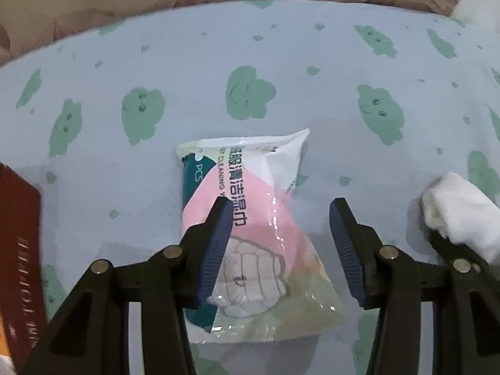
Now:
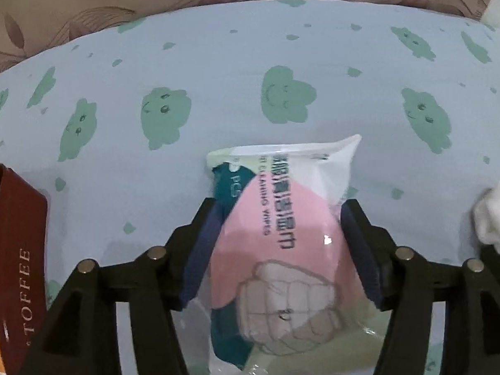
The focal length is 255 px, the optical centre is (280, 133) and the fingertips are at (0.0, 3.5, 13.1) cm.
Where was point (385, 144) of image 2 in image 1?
[337, 137]
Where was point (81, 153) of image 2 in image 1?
[69, 149]
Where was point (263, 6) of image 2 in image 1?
[233, 8]
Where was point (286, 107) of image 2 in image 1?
[248, 104]
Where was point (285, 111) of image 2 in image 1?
[246, 108]
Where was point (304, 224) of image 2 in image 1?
[254, 205]
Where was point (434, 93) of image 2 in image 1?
[390, 89]
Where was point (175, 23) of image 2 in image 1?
[152, 26]
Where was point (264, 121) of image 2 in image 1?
[227, 117]
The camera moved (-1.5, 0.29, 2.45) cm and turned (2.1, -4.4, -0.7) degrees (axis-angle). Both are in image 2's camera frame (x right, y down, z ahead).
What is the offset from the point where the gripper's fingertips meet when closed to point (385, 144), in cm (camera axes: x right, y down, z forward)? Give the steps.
Same point in image 1: (337, 137)
Lens distortion: too large to triangulate
Estimated depth: about 17.5 cm
Right of the camera: about 7.7 cm
Down from the camera: about 0.8 cm
From the fingertips = (right, down, depth) - fingertips = (7.7, 0.8, 17.5) - (0.0, 3.5, 13.1) = (7.7, -2.7, 4.4) cm
Is that point where the fingertips would close? no
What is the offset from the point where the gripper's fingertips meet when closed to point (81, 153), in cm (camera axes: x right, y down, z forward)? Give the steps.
Same point in image 1: (69, 149)
Lens distortion: too large to triangulate
Estimated depth: about 16.2 cm
Right of the camera: about -16.4 cm
Down from the camera: about 1.6 cm
From the fingertips = (right, down, depth) - fingertips = (-16.4, 1.6, 16.2) - (0.0, 3.5, 13.1) = (-16.4, -1.9, 3.1) cm
Is that point where the fingertips would close? no
